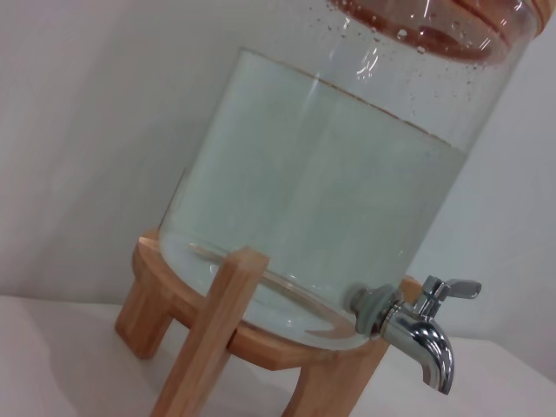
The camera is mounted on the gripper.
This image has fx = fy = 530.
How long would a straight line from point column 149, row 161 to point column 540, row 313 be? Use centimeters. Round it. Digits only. 76
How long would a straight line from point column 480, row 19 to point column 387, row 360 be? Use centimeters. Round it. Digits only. 42
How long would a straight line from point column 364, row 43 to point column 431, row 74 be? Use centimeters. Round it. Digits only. 3
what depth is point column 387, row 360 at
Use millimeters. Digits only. 589
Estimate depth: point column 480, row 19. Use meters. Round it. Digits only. 0.26
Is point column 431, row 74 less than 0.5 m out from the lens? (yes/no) yes
